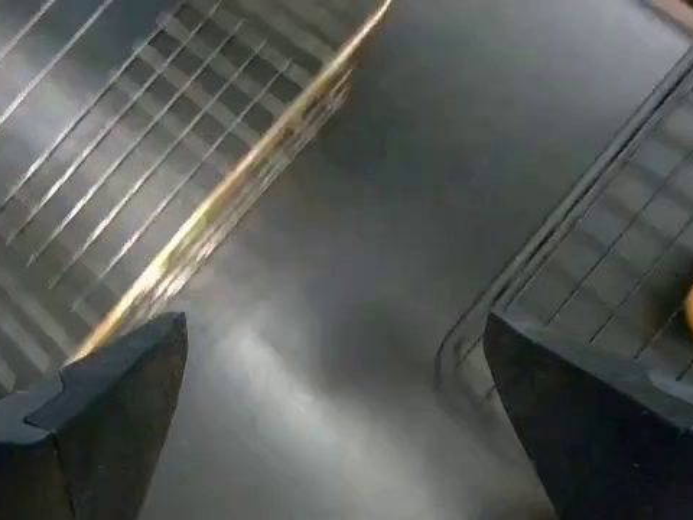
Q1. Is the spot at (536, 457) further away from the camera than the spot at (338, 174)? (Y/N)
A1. N

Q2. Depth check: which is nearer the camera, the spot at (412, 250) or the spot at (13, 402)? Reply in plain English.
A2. Of the spot at (412, 250) and the spot at (13, 402), the lower depth value goes to the spot at (13, 402).

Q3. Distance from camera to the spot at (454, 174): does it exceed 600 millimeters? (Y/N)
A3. N

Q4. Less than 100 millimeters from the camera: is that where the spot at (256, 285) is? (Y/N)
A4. N

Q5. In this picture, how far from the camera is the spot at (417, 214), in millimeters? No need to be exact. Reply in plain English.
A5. The spot at (417, 214) is at a depth of 320 millimeters.

